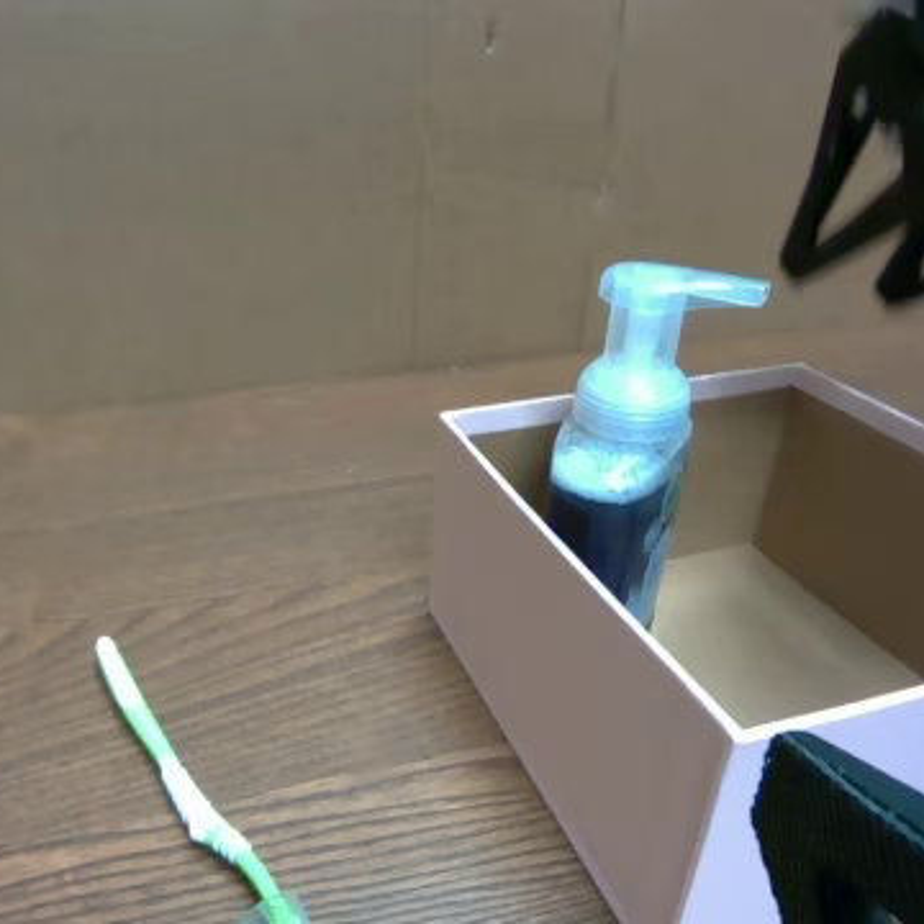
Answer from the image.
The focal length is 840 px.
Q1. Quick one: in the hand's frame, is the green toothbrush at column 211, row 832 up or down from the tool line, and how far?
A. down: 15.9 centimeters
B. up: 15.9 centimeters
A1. A

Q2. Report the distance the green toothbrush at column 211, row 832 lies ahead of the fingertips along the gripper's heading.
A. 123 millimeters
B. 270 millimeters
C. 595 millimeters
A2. A

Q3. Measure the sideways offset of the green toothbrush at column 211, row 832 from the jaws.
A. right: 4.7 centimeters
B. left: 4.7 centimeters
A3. B

